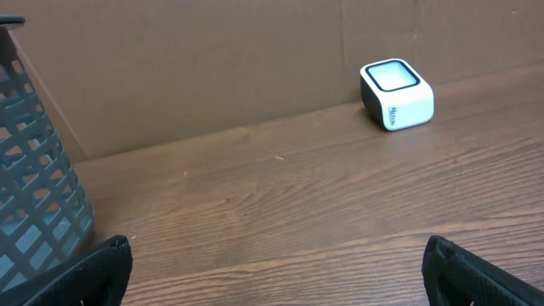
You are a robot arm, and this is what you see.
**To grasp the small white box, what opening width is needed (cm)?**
Around 11.5 centimetres

